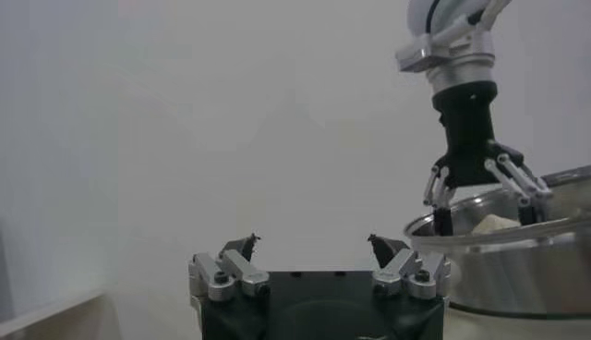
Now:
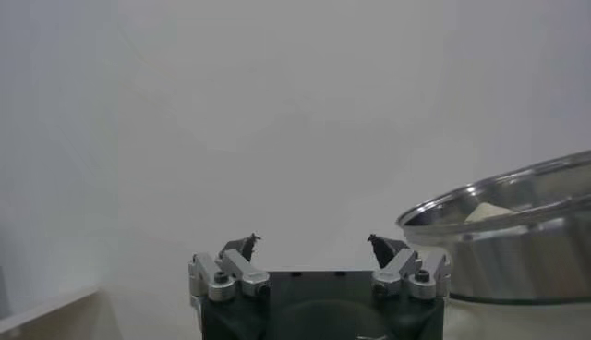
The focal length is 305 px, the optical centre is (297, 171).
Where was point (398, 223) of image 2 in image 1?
[405, 232]
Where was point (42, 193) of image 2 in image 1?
[50, 195]
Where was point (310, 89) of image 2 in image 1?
[318, 97]
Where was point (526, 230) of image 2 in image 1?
[536, 244]
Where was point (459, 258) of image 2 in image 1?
[466, 270]
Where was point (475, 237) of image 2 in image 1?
[482, 250]
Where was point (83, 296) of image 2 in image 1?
[87, 298]
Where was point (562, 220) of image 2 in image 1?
[573, 235]
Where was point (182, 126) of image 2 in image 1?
[190, 131]
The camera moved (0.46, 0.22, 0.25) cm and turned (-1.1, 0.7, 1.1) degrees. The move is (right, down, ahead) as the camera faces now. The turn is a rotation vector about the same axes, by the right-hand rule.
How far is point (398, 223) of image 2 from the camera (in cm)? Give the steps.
Match in image 1: (405, 232)
Lens distortion: small
Without the rotation = (405, 232) rotated by (1.1, -0.7, -1.1) degrees = (402, 224)
Disparity in x = 402 - 398 = 4 px, too small to triangulate
Depth: about 38.9 cm
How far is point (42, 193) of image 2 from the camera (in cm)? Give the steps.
Match in image 1: (50, 195)
Lens distortion: small
Without the rotation = (50, 195) rotated by (1.1, -0.7, -1.1) degrees = (45, 194)
Disparity in x = 45 - 42 = 3 px, too small to triangulate
Depth: about 64.4 cm
